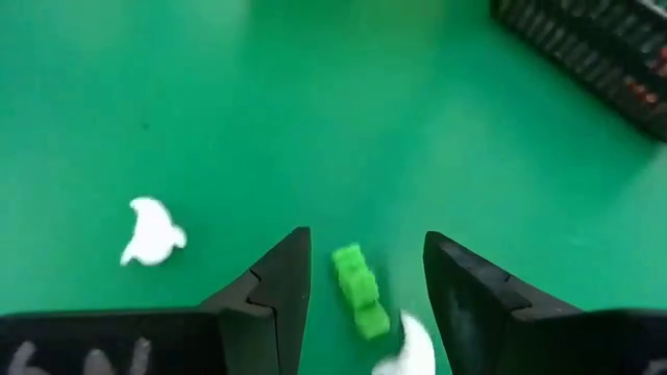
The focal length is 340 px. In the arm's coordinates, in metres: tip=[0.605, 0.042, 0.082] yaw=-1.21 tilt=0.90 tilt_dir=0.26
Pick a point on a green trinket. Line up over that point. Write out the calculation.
Green trinket: pixel (359, 290)
Where the gripper would land: (352, 277)
Offset right in the image ≈ 0.002 m
Offset up in the image ≈ -0.005 m
Image right, in the arm's axes = (cos(yaw), sin(yaw)) = (cos(-1.21), sin(-1.21)) = (0.353, -0.936)
Image up, in the arm's axes = (-sin(yaw), cos(yaw)) = (0.936, 0.353)
Move = offset right · image right + offset up · image up = 0.002 · (0.353, -0.936) + (-0.005) · (0.936, 0.353) = (-0.004, -0.004) m
Goal = tip + move = (0.605, 0.042) + (-0.004, -0.004) = (0.601, 0.038) m
Length of the move = √((-0.004)² + (-0.004)²) = 0.006 m
Lined up before the move (within 0.02 m)? 0.006 < 0.02, so yes
